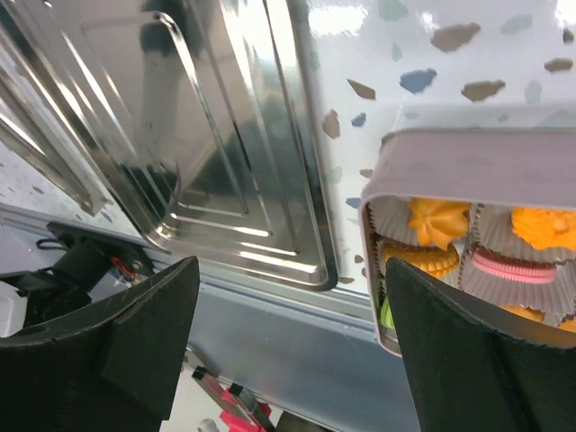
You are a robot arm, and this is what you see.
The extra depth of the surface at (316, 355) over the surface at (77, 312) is 42cm.
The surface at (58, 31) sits 26cm from the camera.
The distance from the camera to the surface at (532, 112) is 17cm.
